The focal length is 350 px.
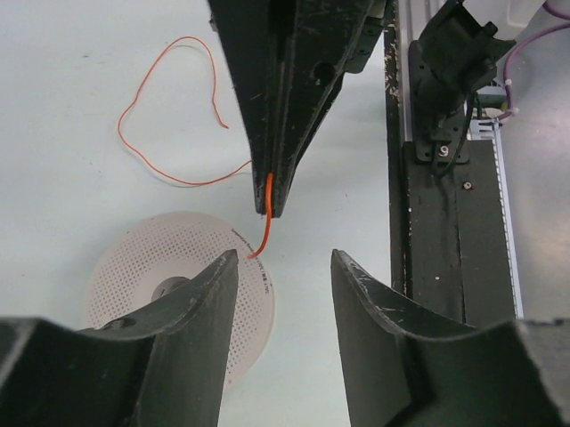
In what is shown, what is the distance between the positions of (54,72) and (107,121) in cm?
13.2

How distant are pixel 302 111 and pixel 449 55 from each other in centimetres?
31.9

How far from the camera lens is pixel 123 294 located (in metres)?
0.365

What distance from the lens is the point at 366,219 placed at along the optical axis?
0.449 m

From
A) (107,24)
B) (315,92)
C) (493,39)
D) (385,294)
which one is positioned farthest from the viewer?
(107,24)

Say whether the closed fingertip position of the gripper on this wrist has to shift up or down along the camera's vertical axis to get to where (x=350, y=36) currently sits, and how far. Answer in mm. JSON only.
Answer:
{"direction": "up", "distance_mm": 73}

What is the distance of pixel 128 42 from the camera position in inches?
21.42

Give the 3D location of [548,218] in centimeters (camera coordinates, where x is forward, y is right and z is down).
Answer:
(43.6, 32.9, 0.3)

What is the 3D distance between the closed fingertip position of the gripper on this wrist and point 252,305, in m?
0.224

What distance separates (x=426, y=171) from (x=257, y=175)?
362 millimetres

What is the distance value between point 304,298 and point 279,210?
0.268 m

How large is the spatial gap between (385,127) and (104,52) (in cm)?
44.7

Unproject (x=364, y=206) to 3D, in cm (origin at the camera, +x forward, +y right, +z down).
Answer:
(45.3, 10.0, -1.2)

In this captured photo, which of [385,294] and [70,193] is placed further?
[70,193]

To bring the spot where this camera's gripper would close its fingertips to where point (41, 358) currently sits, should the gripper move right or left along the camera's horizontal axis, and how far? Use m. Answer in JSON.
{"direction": "left", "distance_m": 0.024}

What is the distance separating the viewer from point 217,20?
111 millimetres

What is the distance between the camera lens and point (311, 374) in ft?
1.301

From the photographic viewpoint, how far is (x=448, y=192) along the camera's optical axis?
0.450 meters

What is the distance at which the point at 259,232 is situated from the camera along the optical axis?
44.7 centimetres

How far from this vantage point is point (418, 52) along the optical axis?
50.7cm

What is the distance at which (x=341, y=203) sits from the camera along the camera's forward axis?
456mm

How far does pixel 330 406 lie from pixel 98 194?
0.400 metres

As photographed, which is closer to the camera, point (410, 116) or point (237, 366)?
point (237, 366)

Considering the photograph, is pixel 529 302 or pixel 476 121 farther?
pixel 476 121

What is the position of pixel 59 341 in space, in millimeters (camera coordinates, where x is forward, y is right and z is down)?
(39, -26, 14)

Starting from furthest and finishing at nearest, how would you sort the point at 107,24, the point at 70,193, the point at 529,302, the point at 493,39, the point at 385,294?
the point at 107,24 → the point at 70,193 → the point at 529,302 → the point at 493,39 → the point at 385,294

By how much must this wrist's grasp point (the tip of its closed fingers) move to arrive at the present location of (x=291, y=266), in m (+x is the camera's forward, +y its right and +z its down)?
(0.284, 0.006, 0.045)
